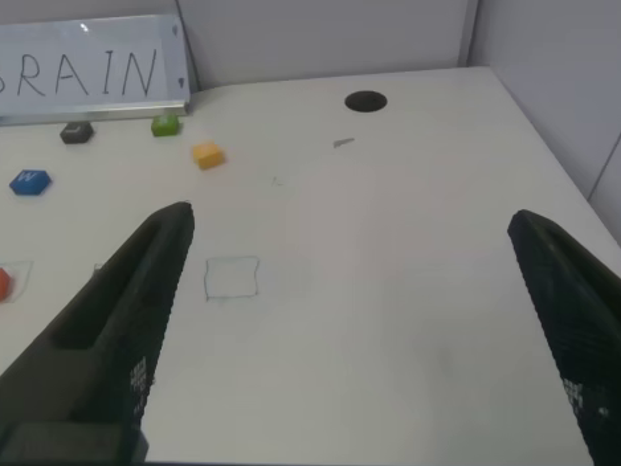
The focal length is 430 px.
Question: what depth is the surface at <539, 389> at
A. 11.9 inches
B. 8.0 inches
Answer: A.

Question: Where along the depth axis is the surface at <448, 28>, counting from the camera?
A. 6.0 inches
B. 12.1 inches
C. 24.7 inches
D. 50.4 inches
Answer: C.

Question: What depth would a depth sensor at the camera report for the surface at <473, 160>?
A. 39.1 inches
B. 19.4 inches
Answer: B.

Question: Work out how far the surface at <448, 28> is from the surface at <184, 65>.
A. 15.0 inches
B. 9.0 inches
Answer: A.

